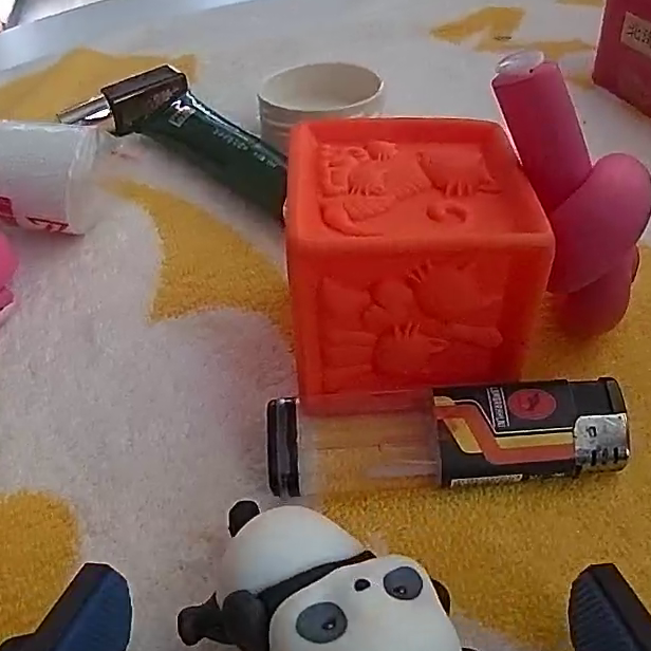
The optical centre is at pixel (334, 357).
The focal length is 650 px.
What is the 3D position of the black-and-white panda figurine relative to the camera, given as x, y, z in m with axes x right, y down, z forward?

(0.001, 0.036, 0.096)

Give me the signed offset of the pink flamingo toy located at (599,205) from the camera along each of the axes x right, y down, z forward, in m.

(0.054, -0.040, 0.128)

